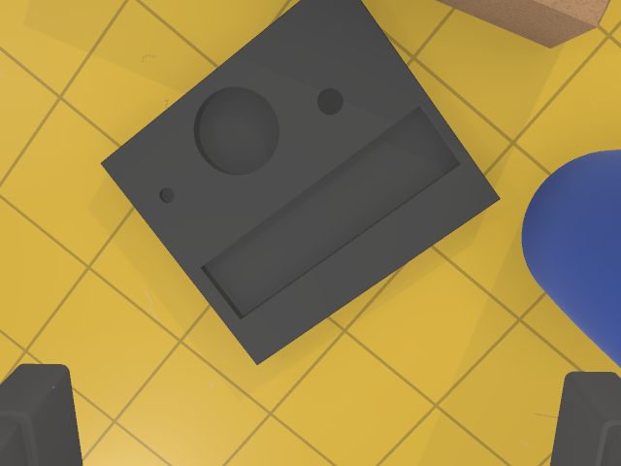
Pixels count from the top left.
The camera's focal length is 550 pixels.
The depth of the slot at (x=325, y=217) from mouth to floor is 5 mm.
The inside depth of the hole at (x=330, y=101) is 7 mm.
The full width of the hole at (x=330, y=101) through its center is 11 mm.
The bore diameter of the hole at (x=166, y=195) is 7 mm.
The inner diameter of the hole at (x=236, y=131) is 36 mm.
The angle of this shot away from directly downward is 11 degrees.
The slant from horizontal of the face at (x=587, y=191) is 88 degrees.
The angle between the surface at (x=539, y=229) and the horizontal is 87 degrees.
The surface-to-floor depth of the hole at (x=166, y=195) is 3 mm.
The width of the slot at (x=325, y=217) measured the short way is 29 mm.
